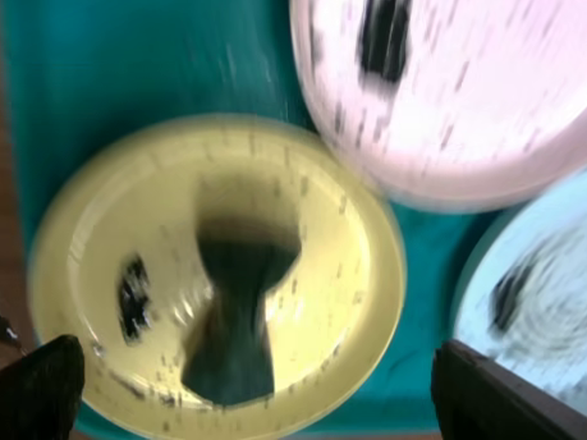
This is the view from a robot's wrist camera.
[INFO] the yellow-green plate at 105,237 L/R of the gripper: left
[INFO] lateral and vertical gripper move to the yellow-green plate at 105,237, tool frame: left: 7.7 cm, down: 3.1 cm
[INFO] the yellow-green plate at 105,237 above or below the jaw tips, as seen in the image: above
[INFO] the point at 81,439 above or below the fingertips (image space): below
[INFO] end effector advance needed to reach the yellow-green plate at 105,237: 11.1 cm
